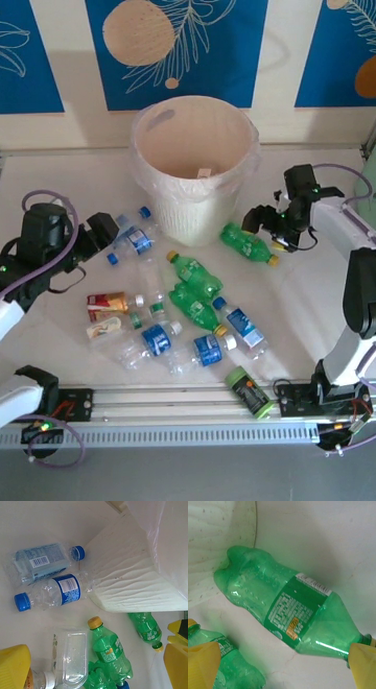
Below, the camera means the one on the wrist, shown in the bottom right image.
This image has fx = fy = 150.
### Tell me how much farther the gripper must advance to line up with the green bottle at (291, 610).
The green bottle at (291, 610) lies ahead of the gripper tips, along the gripper axis, by 26 mm.

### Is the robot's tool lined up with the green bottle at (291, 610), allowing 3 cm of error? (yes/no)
Yes

